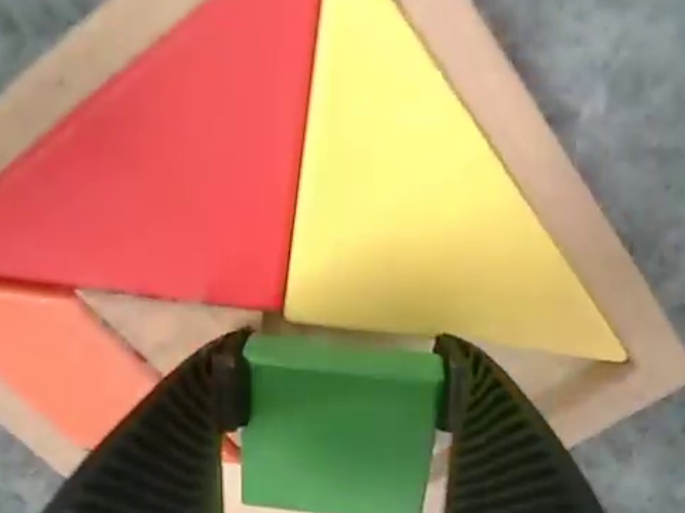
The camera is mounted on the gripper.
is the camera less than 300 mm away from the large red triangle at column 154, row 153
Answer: Yes.
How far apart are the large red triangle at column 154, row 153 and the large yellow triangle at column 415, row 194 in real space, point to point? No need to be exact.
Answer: 44 mm.
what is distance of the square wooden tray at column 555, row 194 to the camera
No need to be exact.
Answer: 111 mm.
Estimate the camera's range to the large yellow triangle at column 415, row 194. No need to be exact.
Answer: 110 mm.
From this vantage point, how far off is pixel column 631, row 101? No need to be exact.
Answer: 113 mm.
